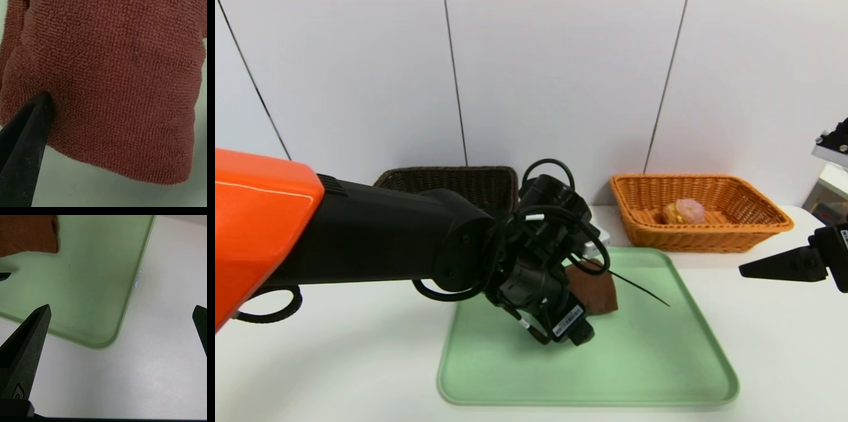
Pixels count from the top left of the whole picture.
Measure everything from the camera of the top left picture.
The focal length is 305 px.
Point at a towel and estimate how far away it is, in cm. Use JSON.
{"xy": [110, 59], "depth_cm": 10.7}
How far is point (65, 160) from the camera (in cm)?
16.8
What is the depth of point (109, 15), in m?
0.10
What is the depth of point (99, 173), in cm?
16.8
